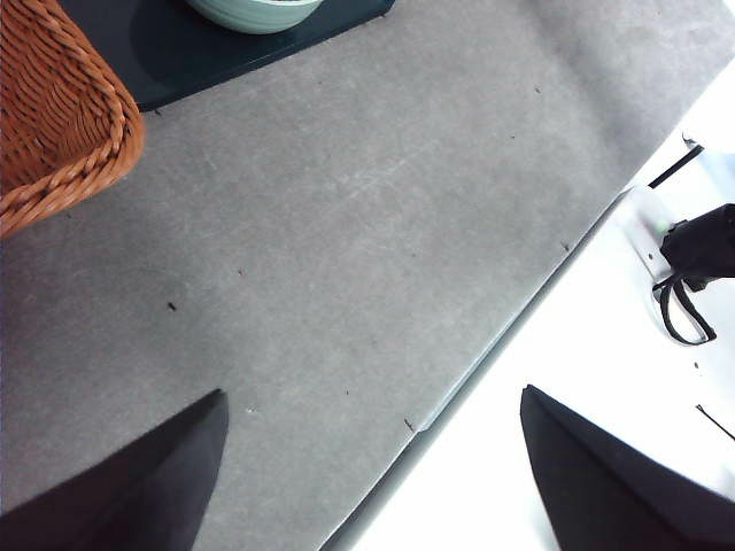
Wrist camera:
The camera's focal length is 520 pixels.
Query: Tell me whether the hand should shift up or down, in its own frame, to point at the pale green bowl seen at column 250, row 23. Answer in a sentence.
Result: You'd move up.
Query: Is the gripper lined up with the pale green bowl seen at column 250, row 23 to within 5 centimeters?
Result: Nope.
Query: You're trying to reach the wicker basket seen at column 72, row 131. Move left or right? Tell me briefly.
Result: Confirmed: left.
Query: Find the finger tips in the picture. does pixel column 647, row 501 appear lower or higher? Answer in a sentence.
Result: In the picture, pixel column 647, row 501 appears lower than the finger tips.
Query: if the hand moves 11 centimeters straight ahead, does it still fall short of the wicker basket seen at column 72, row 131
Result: Yep.
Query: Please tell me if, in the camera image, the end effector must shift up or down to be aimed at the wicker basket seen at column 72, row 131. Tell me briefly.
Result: Up, in its own frame.
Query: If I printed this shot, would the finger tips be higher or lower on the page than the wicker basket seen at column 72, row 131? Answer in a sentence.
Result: In the shot, the finger tips appear lower than the wicker basket seen at column 72, row 131.
